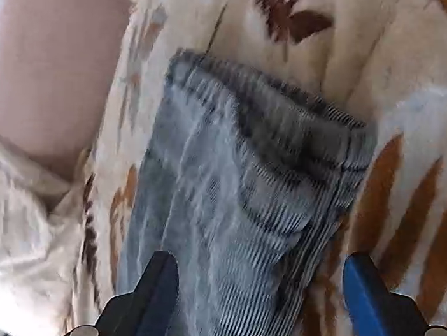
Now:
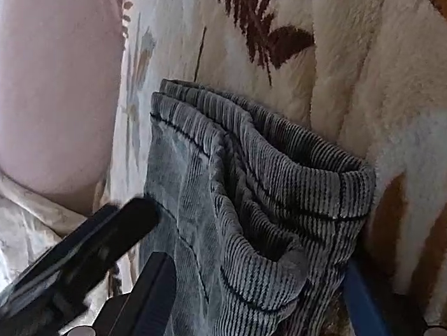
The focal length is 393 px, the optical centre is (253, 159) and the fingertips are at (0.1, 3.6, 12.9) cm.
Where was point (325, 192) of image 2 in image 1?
[333, 144]
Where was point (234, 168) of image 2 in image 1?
[248, 123]
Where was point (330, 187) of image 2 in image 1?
[339, 140]
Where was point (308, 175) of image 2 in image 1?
[321, 127]
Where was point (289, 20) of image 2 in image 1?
[311, 5]
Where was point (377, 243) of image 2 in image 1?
[372, 193]
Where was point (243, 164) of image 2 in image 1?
[258, 119]
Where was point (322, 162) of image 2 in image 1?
[333, 120]
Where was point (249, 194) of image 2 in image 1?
[263, 144]
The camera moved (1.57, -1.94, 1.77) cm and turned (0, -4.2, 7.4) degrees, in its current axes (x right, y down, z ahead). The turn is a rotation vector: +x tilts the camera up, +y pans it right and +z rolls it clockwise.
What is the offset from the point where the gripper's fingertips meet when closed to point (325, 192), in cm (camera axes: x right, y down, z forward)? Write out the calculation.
Same point in image 1: (333, 144)
Lens distortion: small
With the camera's turn undone = (333, 144) rotated by (0, 4.2, -7.4) degrees = (361, 131)
Shift in y = 131 - 192 = -61 px
Pixels from centre = 131 - 159 = -28 px
Depth = (focal length * move down - pixels from centre * move ahead) / shift = (393 * (-1.94) - (-28) * 1.77) / (-61) = (-762.42 - (-49.56)) / (-61) = -712.86 / (-61) = 11.7 cm
Right of the camera = (x - centre x) * depth / focal length = (325 - 253) * 11.7 / 393 = 2.1 cm
Down from the camera = (y - centre y) * depth / focal length = (192 - 159) * 11.7 / 393 = 1.0 cm
From the fingertips = (right, down, depth) - fingertips = (2.1, 1.0, 11.7) - (0.1, 3.6, 12.9) = (2.0, -2.6, -1.2) cm
Is that point where the fingertips would close? no
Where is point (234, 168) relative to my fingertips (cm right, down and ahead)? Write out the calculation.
Same point in image 1: (248, 123)
Lens distortion: small
With the camera's turn undone = (248, 123) rotated by (0, 4.2, -7.4) degrees = (272, 122)
Shift in y = 122 - 168 = -46 px
Pixels from centre = 122 - 159 = -37 px
Depth = (focal length * move down - pixels from centre * move ahead) / shift = (393 * (-1.94) - (-37) * 1.77) / (-46) = (-762.42 - (-65.49)) / (-46) = -696.93 / (-46) = 15.2 cm
Right of the camera = (x - centre x) * depth / focal length = (234 - 253) * 15.2 / 393 = -0.7 cm
Down from the camera = (y - centre y) * depth / focal length = (168 - 159) * 15.2 / 393 = 0.3 cm
From the fingertips = (right, down, depth) - fingertips = (-0.7, 0.3, 15.2) - (0.1, 3.6, 12.9) = (-0.8, -3.3, 2.3) cm
Is that point where the fingertips would close? no
